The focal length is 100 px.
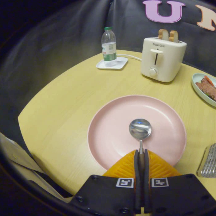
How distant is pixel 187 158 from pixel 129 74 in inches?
14.51

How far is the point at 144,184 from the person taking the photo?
58mm

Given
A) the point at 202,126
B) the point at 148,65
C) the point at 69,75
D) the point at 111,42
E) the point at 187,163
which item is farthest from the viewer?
the point at 69,75

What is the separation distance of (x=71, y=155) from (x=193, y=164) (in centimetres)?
28.7

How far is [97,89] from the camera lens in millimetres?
339

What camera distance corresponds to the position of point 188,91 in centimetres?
25.8

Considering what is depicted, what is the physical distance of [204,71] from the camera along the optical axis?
1.175ft

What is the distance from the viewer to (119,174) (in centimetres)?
8.0

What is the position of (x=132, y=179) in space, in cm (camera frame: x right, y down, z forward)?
(1.4, 6.9, 6.3)

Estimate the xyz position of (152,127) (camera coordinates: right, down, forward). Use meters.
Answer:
(0.096, 0.049, 0.203)

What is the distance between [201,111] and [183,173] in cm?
21.5

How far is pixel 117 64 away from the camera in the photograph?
0.434m

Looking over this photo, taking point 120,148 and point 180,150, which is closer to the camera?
point 180,150

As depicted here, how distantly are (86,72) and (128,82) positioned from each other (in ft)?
0.730

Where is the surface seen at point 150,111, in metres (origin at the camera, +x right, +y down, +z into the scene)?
(0.103, 0.011, 0.229)

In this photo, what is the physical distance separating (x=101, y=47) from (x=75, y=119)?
76.0 centimetres

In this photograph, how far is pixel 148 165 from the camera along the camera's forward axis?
0.286 feet

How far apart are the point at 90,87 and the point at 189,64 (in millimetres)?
591

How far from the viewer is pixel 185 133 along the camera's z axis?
5.83 inches

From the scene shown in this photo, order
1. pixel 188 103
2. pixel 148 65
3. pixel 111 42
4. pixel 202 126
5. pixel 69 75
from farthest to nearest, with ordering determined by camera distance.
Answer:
pixel 69 75 → pixel 111 42 → pixel 148 65 → pixel 188 103 → pixel 202 126

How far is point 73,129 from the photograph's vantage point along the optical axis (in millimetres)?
256

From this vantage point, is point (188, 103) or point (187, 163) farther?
point (188, 103)

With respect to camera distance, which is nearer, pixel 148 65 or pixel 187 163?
pixel 187 163
